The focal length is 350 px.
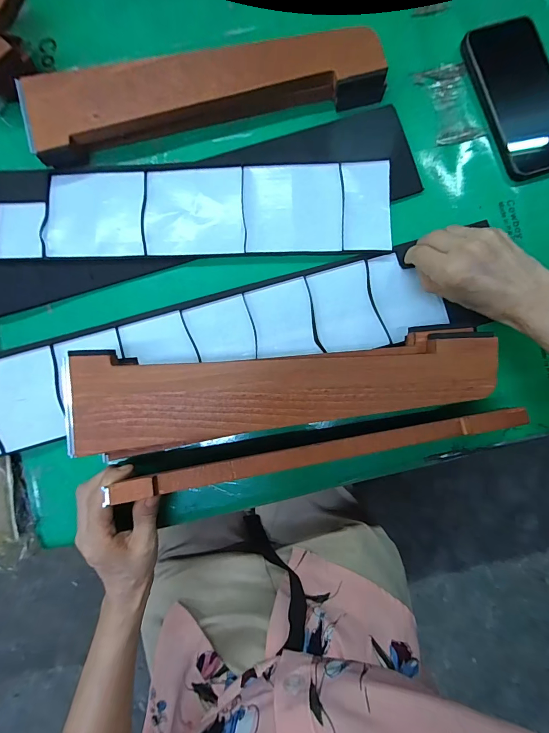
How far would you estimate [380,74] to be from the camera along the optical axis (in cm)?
34.0

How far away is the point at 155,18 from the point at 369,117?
27.3cm

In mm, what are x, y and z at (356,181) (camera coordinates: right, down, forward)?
(82, -185, 347)

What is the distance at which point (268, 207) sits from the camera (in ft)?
1.137

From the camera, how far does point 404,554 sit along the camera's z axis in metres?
0.966

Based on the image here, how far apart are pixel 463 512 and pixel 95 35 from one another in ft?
4.125

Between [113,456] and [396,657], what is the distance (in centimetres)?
34.4

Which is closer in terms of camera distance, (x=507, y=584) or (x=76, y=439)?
(x=76, y=439)

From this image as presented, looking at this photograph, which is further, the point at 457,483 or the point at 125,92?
the point at 457,483

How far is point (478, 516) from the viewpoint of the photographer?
1008 mm

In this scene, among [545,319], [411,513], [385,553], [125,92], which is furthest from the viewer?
[411,513]

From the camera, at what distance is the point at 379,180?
34.8 cm

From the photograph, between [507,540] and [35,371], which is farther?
[507,540]

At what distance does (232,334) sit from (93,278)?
5.92 inches

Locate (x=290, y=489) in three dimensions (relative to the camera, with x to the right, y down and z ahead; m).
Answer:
(0.016, 0.120, 0.338)

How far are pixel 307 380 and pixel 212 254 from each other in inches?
6.63

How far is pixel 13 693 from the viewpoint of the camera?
3.312 feet

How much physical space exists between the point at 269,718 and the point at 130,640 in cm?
16.9

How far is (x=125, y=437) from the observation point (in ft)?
0.907

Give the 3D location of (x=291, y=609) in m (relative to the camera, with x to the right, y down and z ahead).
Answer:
(0.017, 0.247, 0.353)

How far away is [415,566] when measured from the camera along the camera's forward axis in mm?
965

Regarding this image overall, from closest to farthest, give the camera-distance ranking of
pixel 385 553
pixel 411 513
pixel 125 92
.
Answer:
1. pixel 125 92
2. pixel 385 553
3. pixel 411 513

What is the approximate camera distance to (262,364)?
279mm
